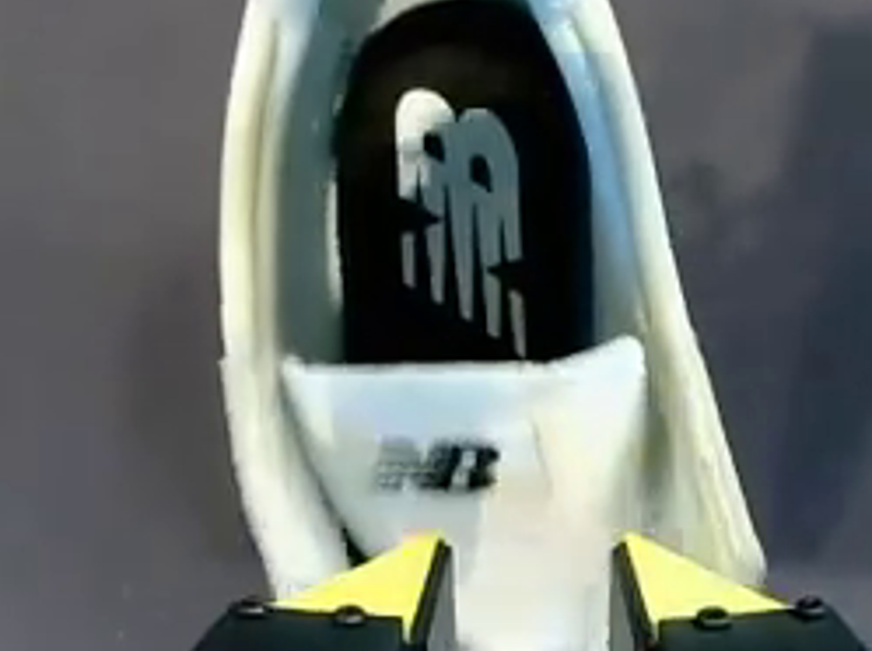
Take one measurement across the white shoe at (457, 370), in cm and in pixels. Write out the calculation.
True size ≈ 7.6 cm
Edges: (231, 430), (685, 310)
Size in the image = sqrt((685 - 231)^2 + (430 - 310)^2) = 470 px
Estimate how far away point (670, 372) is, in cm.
11.4
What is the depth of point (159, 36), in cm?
18.7
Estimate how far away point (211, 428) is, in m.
0.194
